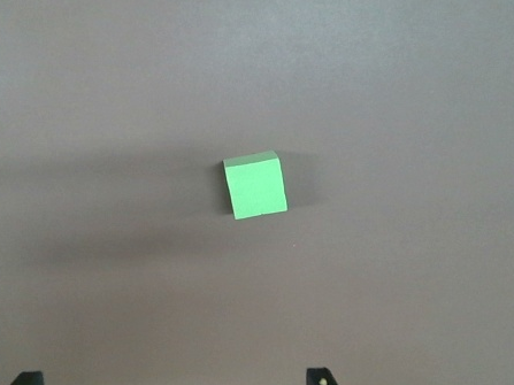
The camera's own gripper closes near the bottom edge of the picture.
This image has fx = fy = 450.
Input: What is the depth gap between the gripper fingertips and the green cube @ x=255, y=174, along the approach direction only (cm)? Round it. Digits only.
Output: 33
Input: To center the green cube @ x=255, y=174 on the gripper's axis, what sideways and vertical motion is required (cm)? Round it. Digits only. Count right and down as positive.
Output: [7, -6]
